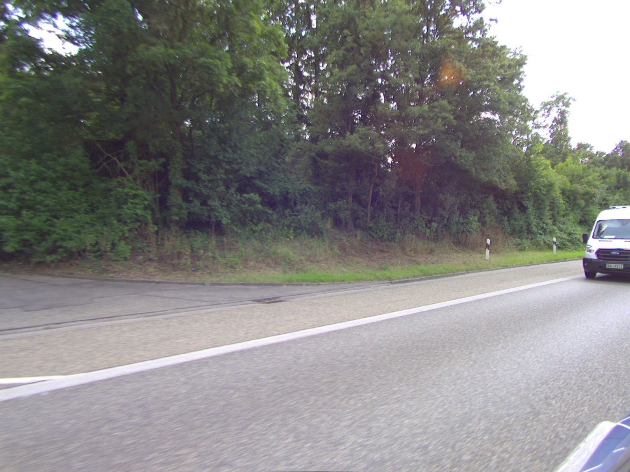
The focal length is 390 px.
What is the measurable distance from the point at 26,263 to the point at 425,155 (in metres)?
15.5

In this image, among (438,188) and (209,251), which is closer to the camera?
(209,251)

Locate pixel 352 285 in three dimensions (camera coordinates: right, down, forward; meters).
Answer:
(1.02, 1.31, 10.70)

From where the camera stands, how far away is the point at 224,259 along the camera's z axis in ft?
37.0

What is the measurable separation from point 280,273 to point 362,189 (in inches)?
270

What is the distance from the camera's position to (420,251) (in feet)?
56.3

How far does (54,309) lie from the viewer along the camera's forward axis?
6986mm

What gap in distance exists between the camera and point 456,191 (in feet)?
73.4

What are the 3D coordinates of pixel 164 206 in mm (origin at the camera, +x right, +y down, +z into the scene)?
(-4884, -929, 12729)

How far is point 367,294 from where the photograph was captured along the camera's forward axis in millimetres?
9420

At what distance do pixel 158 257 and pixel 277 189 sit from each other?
15.4ft

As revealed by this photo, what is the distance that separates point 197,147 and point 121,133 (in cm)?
258

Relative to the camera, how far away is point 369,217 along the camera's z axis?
61.7 feet

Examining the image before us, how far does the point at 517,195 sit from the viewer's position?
1025 inches

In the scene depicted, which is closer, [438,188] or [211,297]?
[211,297]

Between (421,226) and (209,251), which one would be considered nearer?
(209,251)

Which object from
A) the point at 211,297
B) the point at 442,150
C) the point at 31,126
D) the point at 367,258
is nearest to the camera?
the point at 211,297

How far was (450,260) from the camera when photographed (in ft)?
54.6

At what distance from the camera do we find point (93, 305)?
7.32 meters

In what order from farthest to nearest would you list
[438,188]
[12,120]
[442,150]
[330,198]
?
1. [438,188]
2. [442,150]
3. [330,198]
4. [12,120]

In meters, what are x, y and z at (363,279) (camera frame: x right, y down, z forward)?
(1.41, 1.23, 11.38)

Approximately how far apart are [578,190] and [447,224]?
72.5ft

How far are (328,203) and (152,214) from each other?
7.34 meters
